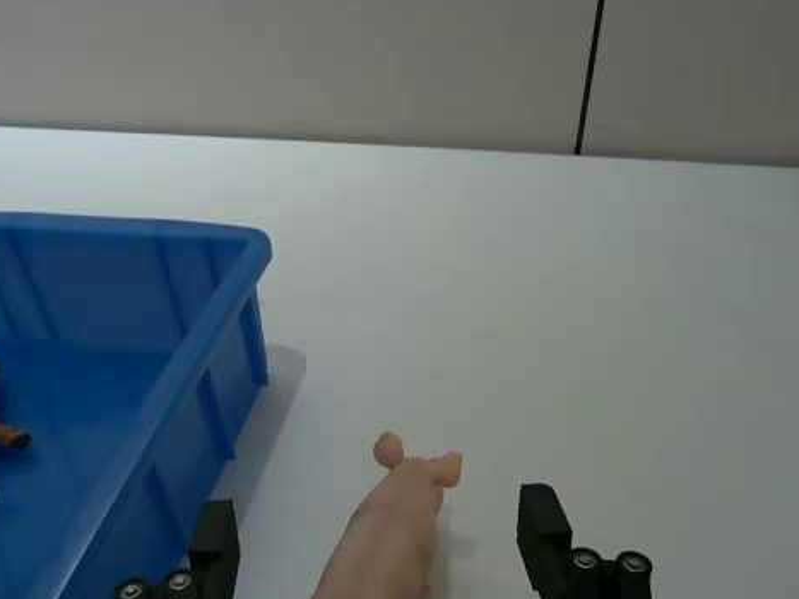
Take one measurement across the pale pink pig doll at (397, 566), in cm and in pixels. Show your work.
Real size: about 3.1 cm
Opposite edges: (335, 546), (431, 578)
Size in pixels = sqrt((431 - 335)^2 + (578 - 546)^2) = 101 px
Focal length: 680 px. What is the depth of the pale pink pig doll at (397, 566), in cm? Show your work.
Distance from the camera = focal length * real size / size in pixels = 680 * 3.1 / 101 = 20.9 cm
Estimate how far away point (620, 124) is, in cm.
48.1
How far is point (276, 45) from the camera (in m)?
0.50
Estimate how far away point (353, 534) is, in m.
0.20
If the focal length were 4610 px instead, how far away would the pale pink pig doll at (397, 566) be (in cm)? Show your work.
Distance from the camera = focal length * real size / size in pixels = 4610 * 3.1 / 101 = 141.5 cm
